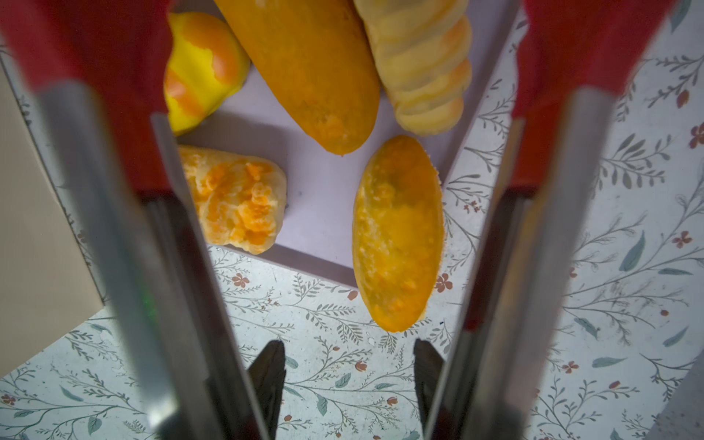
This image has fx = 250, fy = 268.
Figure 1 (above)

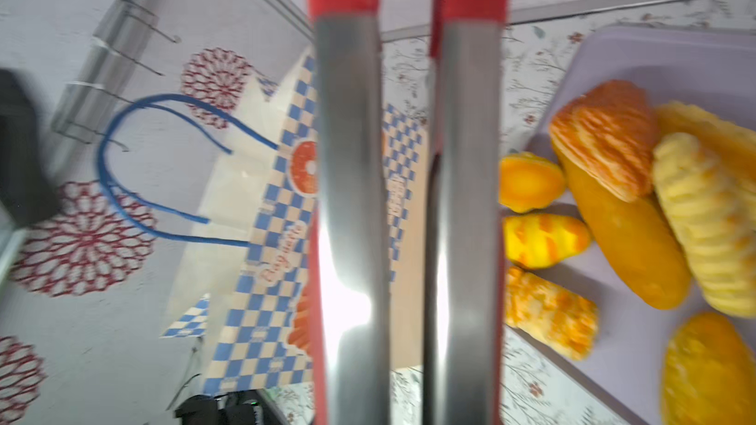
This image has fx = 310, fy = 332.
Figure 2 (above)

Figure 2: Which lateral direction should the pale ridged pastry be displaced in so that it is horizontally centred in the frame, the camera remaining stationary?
Left.
